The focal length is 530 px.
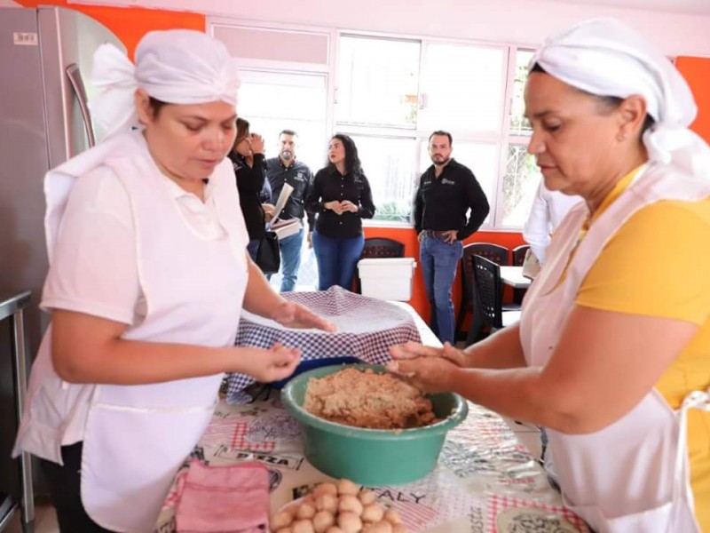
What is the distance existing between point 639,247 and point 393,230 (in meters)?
3.86

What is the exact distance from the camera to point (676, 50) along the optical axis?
4.55 m

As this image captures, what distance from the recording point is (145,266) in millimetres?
850

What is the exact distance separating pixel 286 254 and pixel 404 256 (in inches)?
41.2

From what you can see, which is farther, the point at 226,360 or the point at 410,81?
the point at 410,81

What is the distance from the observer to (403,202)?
15.4 feet

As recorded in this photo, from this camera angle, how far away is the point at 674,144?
2.61ft

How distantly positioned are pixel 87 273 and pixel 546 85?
76 centimetres

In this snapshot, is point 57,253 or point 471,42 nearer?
point 57,253

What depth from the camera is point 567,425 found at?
75 centimetres

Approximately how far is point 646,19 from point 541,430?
3.95 metres

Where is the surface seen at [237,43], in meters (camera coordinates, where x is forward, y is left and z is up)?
(4.16, 0.93, 1.77)

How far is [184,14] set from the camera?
3998mm

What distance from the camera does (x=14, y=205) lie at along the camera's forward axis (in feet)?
6.48

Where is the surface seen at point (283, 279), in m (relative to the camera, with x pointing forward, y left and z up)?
(4.21, 0.57, -0.10)

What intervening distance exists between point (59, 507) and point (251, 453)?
369 mm

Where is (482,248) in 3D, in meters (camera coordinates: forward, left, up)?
(4.55, -1.10, 0.16)

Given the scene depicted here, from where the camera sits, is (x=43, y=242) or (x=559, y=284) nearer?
(x=559, y=284)

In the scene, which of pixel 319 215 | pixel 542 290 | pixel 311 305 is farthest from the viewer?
pixel 319 215

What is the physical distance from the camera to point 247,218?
3.35 m

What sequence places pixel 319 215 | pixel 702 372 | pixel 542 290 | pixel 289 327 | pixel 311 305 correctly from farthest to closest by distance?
pixel 319 215
pixel 311 305
pixel 289 327
pixel 542 290
pixel 702 372

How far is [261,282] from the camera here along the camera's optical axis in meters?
1.28

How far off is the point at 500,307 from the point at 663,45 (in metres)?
3.10
